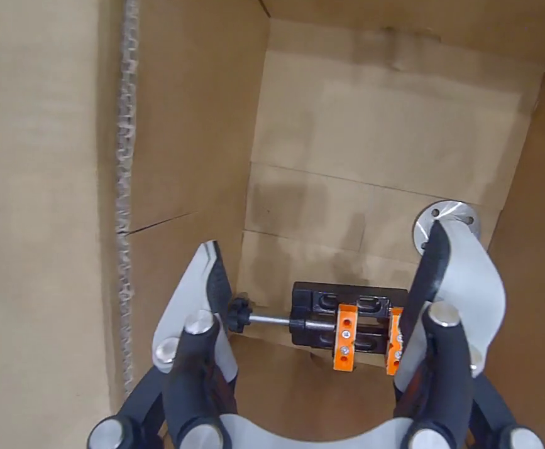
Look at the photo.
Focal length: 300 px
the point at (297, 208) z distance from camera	0.284 meters.
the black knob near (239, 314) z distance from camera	0.290 meters.
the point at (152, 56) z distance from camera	0.148 meters.
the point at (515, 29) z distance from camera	0.175 meters.
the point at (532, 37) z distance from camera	0.177 meters.
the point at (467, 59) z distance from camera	0.221 meters.
